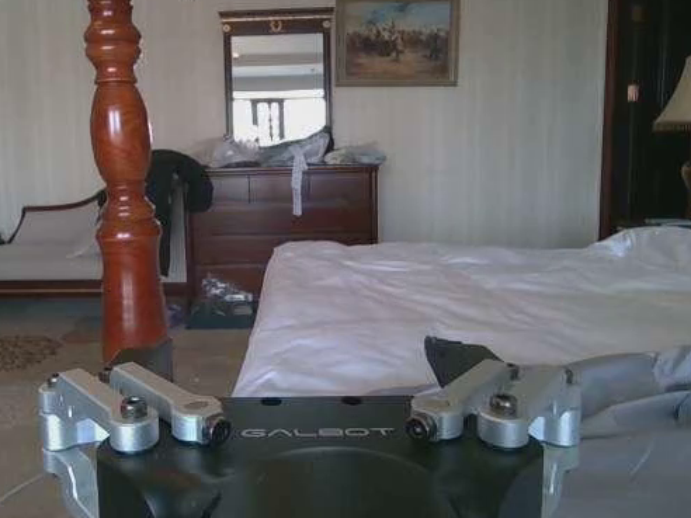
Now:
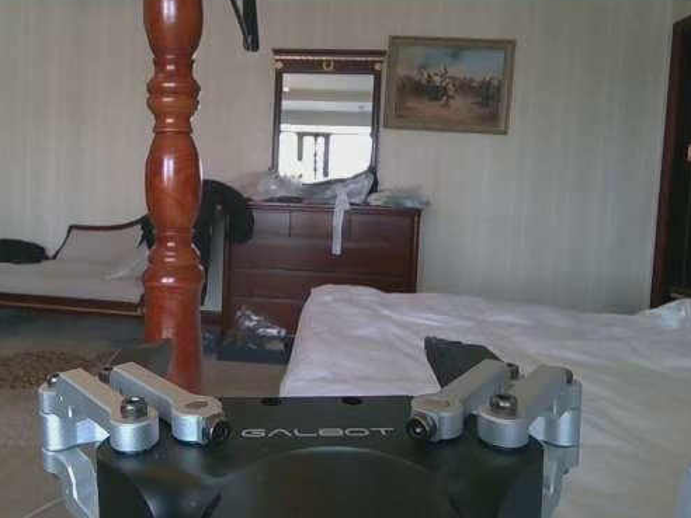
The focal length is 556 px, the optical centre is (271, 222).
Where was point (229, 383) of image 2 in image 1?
[199, 350]
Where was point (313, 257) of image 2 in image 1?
[275, 220]
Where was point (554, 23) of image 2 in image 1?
out of view
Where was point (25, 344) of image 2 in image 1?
out of view
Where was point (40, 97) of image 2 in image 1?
out of view
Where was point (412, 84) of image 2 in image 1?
[361, 41]
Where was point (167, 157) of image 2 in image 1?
[112, 109]
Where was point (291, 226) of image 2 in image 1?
[250, 191]
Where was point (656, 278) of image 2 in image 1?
[603, 214]
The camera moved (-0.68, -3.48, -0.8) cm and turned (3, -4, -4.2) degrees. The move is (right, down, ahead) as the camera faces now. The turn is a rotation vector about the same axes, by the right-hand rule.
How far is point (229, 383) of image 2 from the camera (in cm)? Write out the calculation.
Same point in image 1: (199, 350)
Lens distortion: small
Corrected for the turn = (199, 350) rotated by (-3, 4, 4.2) degrees = (227, 376)
Disparity in y = 376 − 383 = -7 px, too small to triangulate
Estimated depth ≈ 274.8 cm
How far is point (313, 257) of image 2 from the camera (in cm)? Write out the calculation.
Same point in image 1: (275, 220)
Lens distortion: small
Corrected for the turn = (275, 220) rotated by (-3, 4, 4.2) degrees = (313, 251)
Disparity in y = 251 − 257 = -6 px, too small to triangulate
Estimated depth ≈ 333.6 cm
